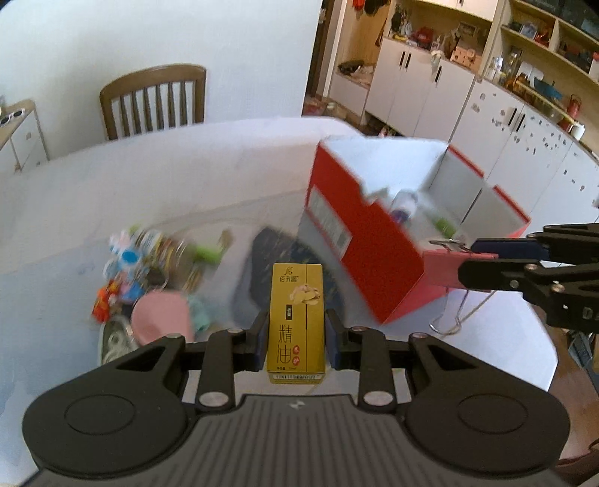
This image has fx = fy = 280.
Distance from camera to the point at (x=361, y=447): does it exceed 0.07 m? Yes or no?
no
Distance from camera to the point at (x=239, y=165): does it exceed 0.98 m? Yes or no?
no
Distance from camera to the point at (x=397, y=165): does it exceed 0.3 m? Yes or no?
yes
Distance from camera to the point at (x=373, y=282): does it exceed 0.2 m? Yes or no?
yes
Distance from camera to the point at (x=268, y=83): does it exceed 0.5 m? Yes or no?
yes
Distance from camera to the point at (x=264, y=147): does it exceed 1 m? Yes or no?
no
